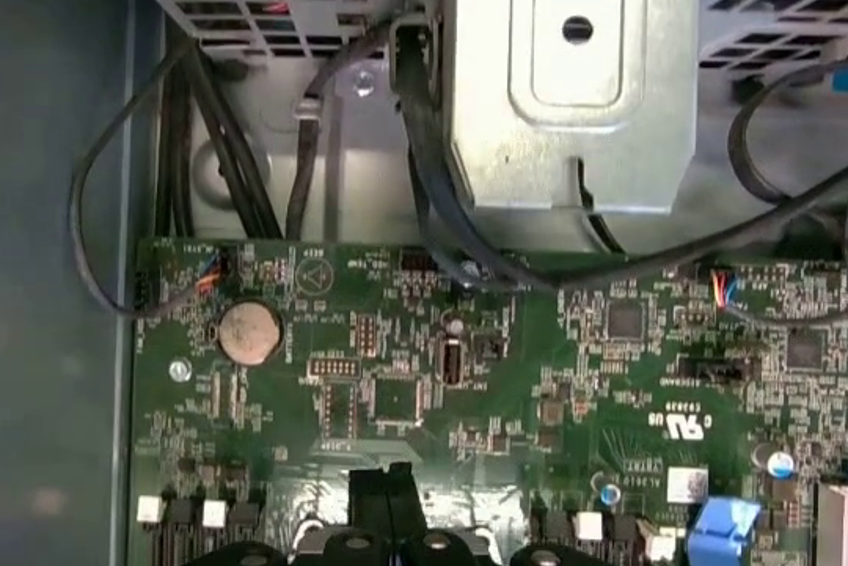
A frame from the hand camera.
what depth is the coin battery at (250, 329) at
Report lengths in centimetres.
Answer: 20.1cm
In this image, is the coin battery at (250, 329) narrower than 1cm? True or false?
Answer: False
